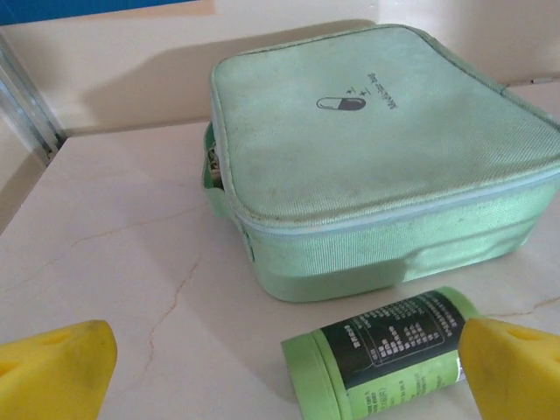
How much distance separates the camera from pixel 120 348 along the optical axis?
23.9cm

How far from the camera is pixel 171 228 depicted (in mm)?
314

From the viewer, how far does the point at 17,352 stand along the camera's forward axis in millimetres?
74

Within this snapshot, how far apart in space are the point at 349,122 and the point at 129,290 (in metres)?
0.213

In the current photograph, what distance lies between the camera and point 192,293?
0.865 feet

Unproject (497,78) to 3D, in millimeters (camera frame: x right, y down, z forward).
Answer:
(288, -174, 452)

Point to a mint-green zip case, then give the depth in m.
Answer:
(375, 149), 0.222 m

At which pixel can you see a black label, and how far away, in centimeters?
[384, 355], 17.2 centimeters

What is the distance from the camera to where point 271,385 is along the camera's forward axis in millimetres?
211

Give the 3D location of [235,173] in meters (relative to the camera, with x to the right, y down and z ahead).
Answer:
(-0.028, -0.023, 0.218)

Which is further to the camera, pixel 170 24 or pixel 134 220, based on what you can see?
pixel 170 24

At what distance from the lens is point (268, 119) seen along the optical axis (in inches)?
10.31

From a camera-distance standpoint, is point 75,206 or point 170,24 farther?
point 170,24

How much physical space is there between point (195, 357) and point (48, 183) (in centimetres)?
28.9

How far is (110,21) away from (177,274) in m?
0.308

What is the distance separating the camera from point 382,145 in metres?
0.224

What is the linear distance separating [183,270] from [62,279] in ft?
0.344

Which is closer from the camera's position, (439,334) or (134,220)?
(439,334)

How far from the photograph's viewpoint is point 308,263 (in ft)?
0.687
